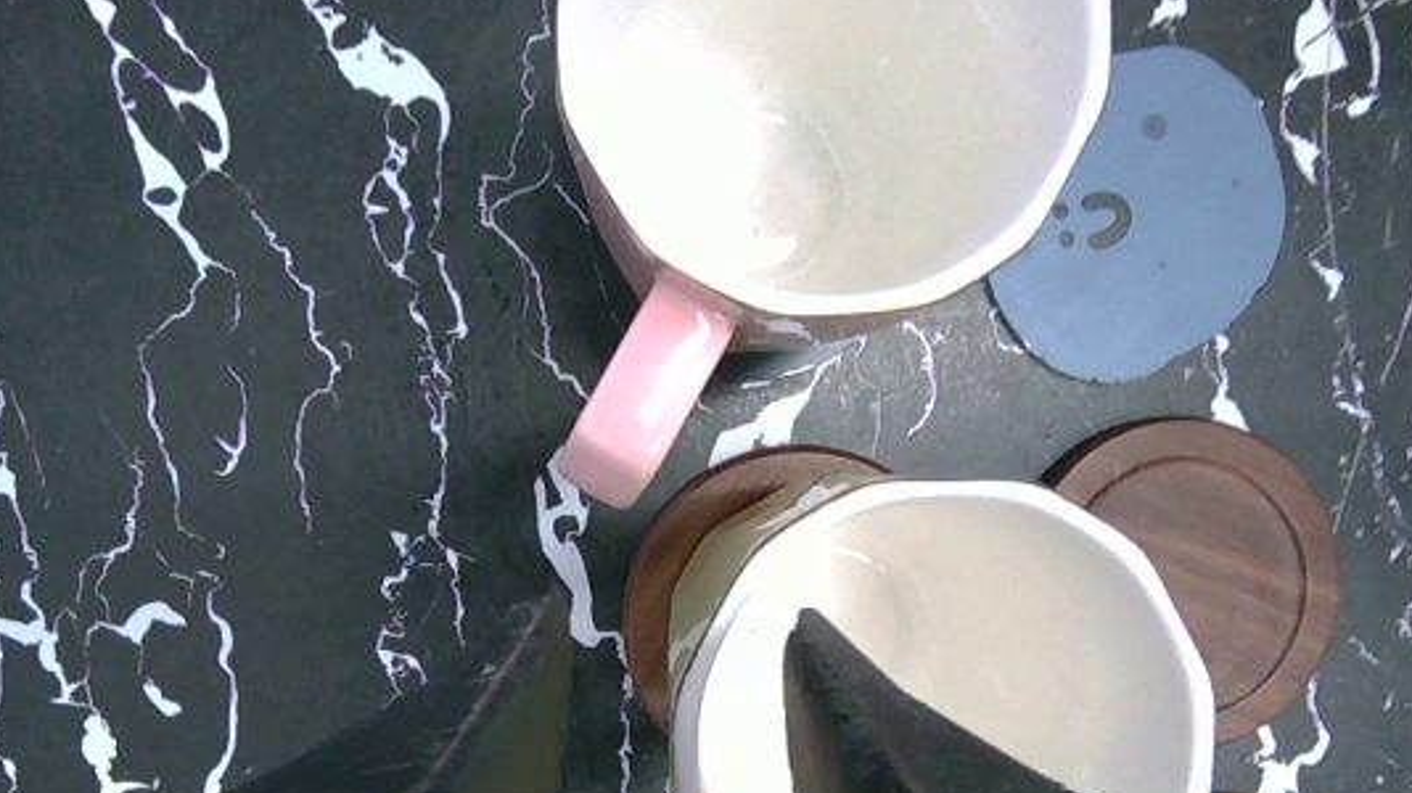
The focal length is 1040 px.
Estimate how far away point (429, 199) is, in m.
0.261
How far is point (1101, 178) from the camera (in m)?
0.270
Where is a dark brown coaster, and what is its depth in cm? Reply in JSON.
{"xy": [1228, 519], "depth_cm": 27.2}
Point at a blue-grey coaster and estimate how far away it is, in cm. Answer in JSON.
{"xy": [1154, 252], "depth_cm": 27.1}
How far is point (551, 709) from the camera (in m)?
0.134
